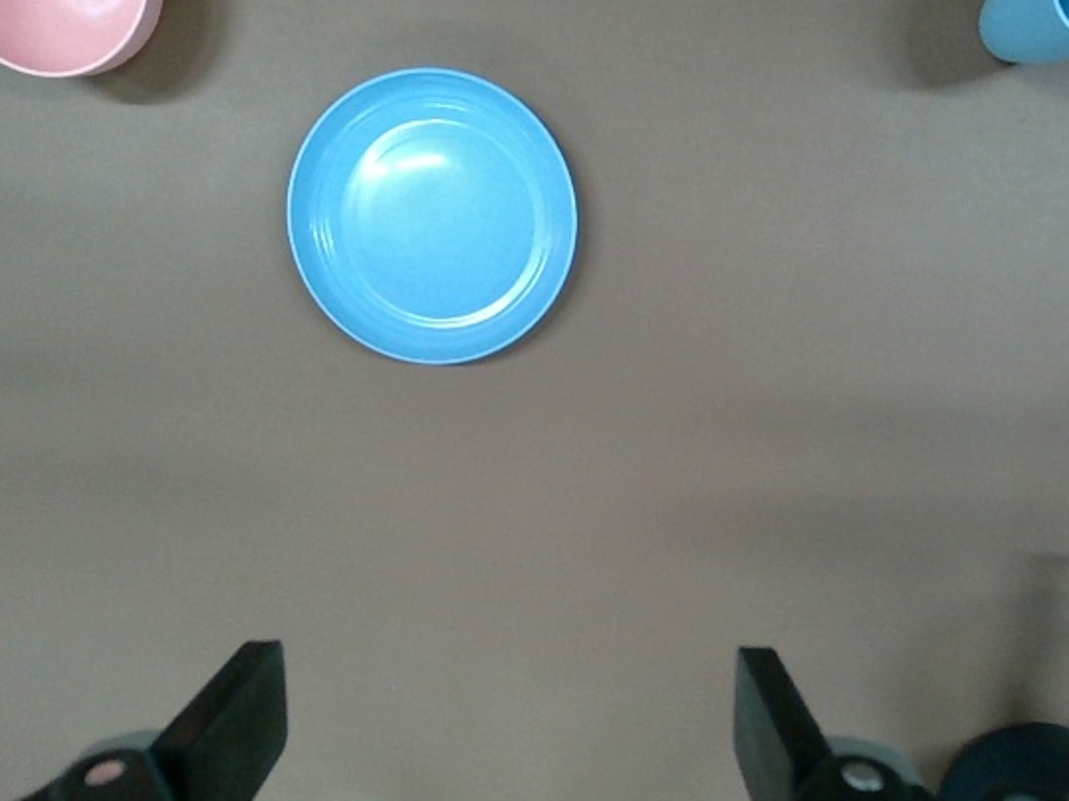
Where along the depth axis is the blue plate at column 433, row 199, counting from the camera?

Roughly 0.538 m.

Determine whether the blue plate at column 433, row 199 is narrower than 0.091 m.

No.

